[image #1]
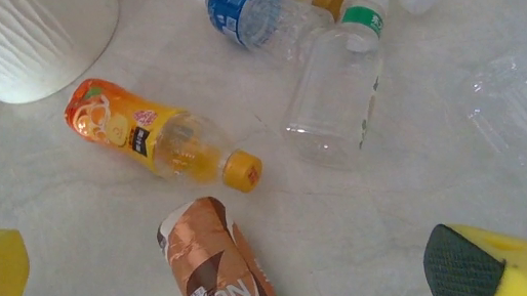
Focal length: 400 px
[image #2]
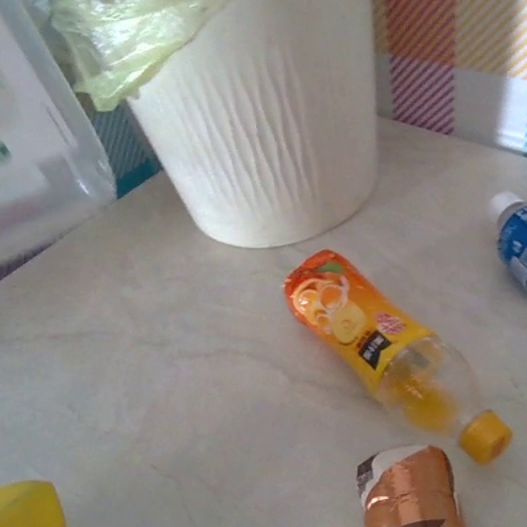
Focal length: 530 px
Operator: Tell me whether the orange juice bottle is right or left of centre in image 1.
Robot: left
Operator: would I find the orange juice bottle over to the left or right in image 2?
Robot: right
